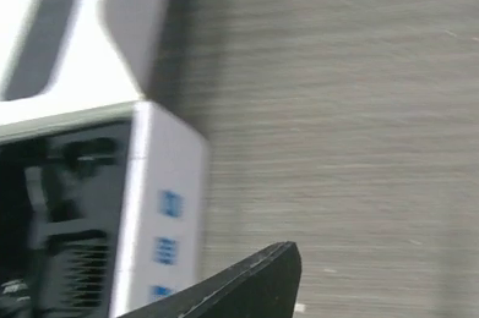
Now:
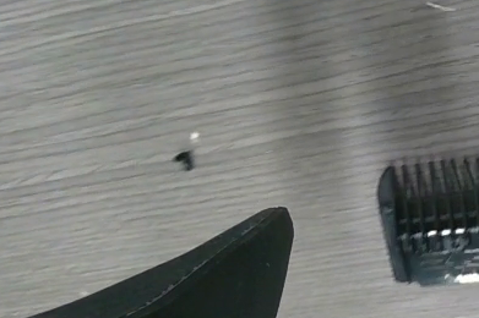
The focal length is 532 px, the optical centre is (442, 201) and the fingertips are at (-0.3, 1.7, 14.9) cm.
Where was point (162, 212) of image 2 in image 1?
out of view
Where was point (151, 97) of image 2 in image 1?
out of view
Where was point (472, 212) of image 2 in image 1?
out of view
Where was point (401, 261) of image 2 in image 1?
out of view
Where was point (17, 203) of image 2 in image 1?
[411, 176]
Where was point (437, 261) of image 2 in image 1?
out of view
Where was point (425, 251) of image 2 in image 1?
out of view
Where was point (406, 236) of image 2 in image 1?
out of view
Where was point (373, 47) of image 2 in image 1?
out of view
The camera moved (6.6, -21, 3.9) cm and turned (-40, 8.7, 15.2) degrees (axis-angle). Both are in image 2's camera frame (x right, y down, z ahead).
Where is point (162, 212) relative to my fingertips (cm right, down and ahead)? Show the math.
Match in image 1: out of view, so can't triangulate
Depth ≈ 19.9 cm
Right of the camera = (x − centre x) × depth / focal length = (162 − 442) × 19.9 / 532 = -10.5 cm
Down from the camera = (y − centre y) × depth / focal length = (212 − 201) × 19.9 / 532 = 0.4 cm
From the fingertips = (right, down, depth) − fingertips = (-10.5, 0.4, 19.9) − (-0.3, 1.7, 14.9) = (-10.2, -1.3, 5.0) cm
Between the fingers? no
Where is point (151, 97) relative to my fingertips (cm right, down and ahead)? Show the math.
Match in image 1: out of view, so can't triangulate
Depth ≈ 18.0 cm
Right of the camera ≈ -10.0 cm
Down from the camera ≈ -3.6 cm
From the fingertips = (right, down, depth) − fingertips = (-10.0, -3.6, 18.0) − (-0.3, 1.7, 14.9) = (-9.7, -5.3, 3.1) cm
Between the fingers? no
